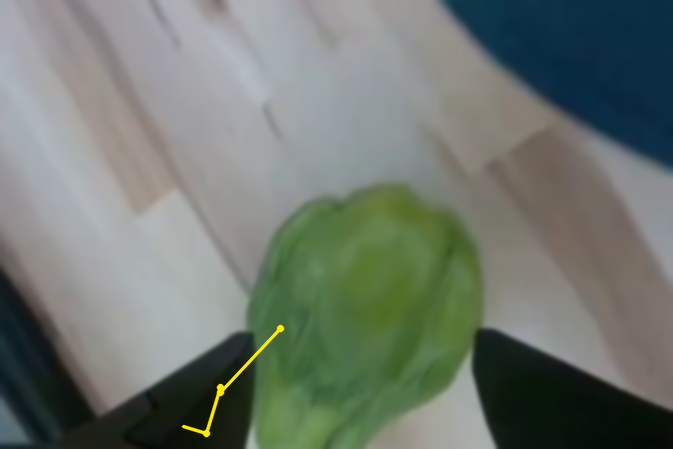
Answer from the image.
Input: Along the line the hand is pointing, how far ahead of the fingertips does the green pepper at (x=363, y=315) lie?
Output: Along the gripper's pointing direction, the green pepper at (x=363, y=315) lies ahead of the fingertips by 13 mm.
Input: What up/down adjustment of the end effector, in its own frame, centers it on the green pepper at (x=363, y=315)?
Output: Looking through the wrist camera, the vertical separation between the gripper's forward line and the green pepper at (x=363, y=315) is 3 mm up.
